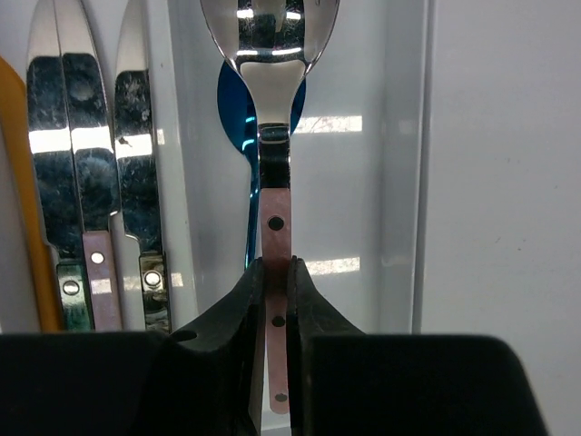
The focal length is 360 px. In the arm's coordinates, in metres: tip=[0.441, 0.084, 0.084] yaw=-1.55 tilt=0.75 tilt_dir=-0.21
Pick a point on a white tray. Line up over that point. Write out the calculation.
White tray: at (403, 182)
Where the gripper would land: (267, 246)
Error right in the image ~ 0.073 m
Error up in the image ~ 0.031 m
Image right, in the arm's axes = (cos(yaw), sin(yaw)) = (cos(-1.55), sin(-1.55)) = (0.021, -1.000)
Image up, in the arm's axes = (-sin(yaw), cos(yaw)) = (1.000, 0.021)
Move = error right * image right + error up * image up = 0.073 * (0.021, -1.000) + 0.031 * (1.000, 0.021) = (0.033, -0.072) m
Target = tip + move = (0.441, 0.084) + (0.033, -0.072) = (0.474, 0.012) m
Distance to move = sqrt(0.033**2 + (-0.072)**2) = 0.079 m
Lined up already (within 0.02 m)? 0.079 >= 0.02, so no
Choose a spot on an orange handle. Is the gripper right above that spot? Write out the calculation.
Orange handle: at (21, 182)
Where the gripper would land: (267, 246)
Error right in the image ~ -0.110 m
Error up in the image ~ 0.036 m
Image right, in the arm's axes = (cos(yaw), sin(yaw)) = (cos(-1.55), sin(-1.55)) = (0.021, -1.000)
Image up, in the arm's axes = (-sin(yaw), cos(yaw)) = (1.000, 0.021)
Move = error right * image right + error up * image up = -0.110 * (0.021, -1.000) + 0.036 * (1.000, 0.021) = (0.034, 0.111) m
Target = tip + move = (0.441, 0.084) + (0.034, 0.111) = (0.475, 0.195) m
Distance to move = sqrt(0.034**2 + 0.111**2) = 0.116 m
Lined up (within 0.02 m)? 0.116 >= 0.02, so no
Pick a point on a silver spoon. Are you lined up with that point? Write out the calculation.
Silver spoon: at (275, 136)
Where the gripper would land: (267, 246)
Error right in the image ~ -0.003 m
Error up in the image ~ 0.051 m
Image right, in the arm's axes = (cos(yaw), sin(yaw)) = (cos(-1.55), sin(-1.55)) = (0.021, -1.000)
Image up, in the arm's axes = (-sin(yaw), cos(yaw)) = (1.000, 0.021)
Move = error right * image right + error up * image up = -0.003 * (0.021, -1.000) + 0.051 * (1.000, 0.021) = (0.051, 0.004) m
Target = tip + move = (0.441, 0.084) + (0.051, 0.004) = (0.492, 0.088) m
Distance to move = sqrt(0.051**2 + 0.004**2) = 0.051 m
Lined up (within 0.02 m)? 0.051 >= 0.02, so no
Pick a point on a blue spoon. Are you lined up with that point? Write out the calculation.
Blue spoon: at (233, 106)
Where the gripper would land: (267, 246)
Error right in the image ~ -0.016 m
Error up in the image ~ 0.067 m
Image right, in the arm's axes = (cos(yaw), sin(yaw)) = (cos(-1.55), sin(-1.55)) = (0.021, -1.000)
Image up, in the arm's axes = (-sin(yaw), cos(yaw)) = (1.000, 0.021)
Move = error right * image right + error up * image up = -0.016 * (0.021, -1.000) + 0.067 * (1.000, 0.021) = (0.067, 0.017) m
Target = tip + move = (0.441, 0.084) + (0.067, 0.017) = (0.508, 0.101) m
Distance to move = sqrt(0.067**2 + 0.017**2) = 0.069 m
Lined up (within 0.02 m)? 0.069 >= 0.02, so no
